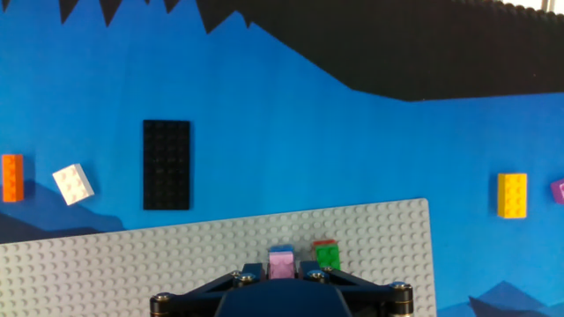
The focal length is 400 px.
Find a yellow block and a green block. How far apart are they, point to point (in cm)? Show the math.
Yellow block: at (512, 194), depth ≈ 29.2 cm
Green block: at (328, 258), depth ≈ 28.6 cm
Offset in the image plane ≈ 14.3 cm
Depth offset = 29.2 - 28.6 = 0.6 cm
Total distance = sqrt(offset in the image plane^2 + depth offset^2) = sqrt(14.3^2 + 0.6^2) = 14.3 cm
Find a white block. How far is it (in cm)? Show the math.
Location: (72, 183)
Edges: (64, 167), (81, 200)
Apparent size = sqrt((81 - 64)^2 + (200 - 167)^2) = 37 px
Real size ≈ 2.6 cm
Distance from the camera = focal length * real size / apparent size = 400 * 2.6 / 37 = 28.1 cm
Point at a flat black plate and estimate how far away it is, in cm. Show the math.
Location: (166, 165)
Edges: (166, 120), (166, 210)
Apparent size = 210 - 120 = 90 px
Real size ≈ 6.5 cm
Distance from the camera = focal length * real size / apparent size = 400 * 6.5 / 90 = 28.9 cm
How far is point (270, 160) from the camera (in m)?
0.293
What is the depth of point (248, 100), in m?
0.290
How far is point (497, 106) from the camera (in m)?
0.297
